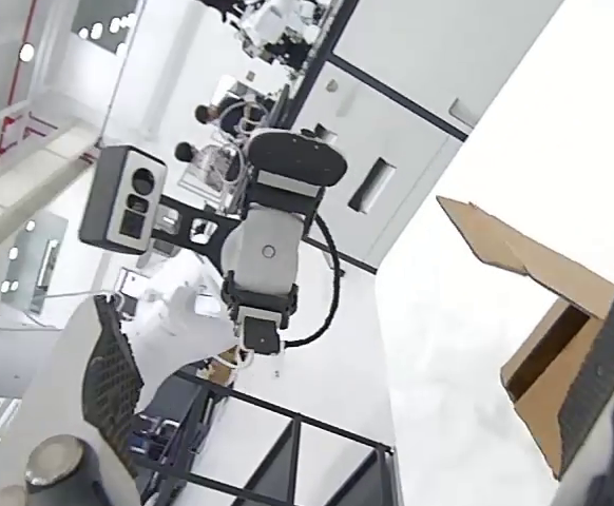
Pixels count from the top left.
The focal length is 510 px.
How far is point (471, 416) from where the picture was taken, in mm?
around 417 millimeters
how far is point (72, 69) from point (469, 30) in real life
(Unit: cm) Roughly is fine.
around 692 centimeters
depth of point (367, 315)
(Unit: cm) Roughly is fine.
around 274 centimeters
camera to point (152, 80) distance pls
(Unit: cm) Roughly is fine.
around 667 centimeters
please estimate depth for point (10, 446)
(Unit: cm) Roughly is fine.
around 9 centimeters
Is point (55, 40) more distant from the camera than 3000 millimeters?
yes
